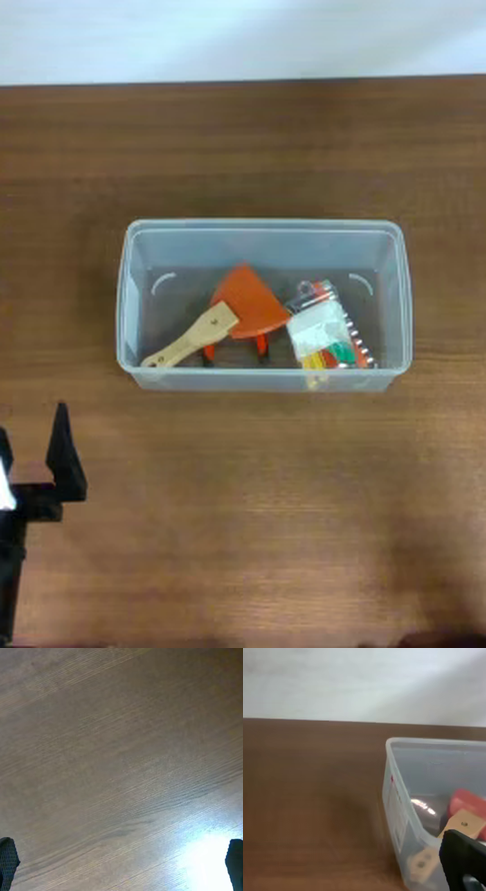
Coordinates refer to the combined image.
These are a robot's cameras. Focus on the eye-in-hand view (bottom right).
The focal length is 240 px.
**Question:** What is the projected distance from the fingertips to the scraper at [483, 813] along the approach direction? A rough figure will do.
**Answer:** 19 centimeters

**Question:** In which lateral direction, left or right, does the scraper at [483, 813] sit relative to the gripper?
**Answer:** Right

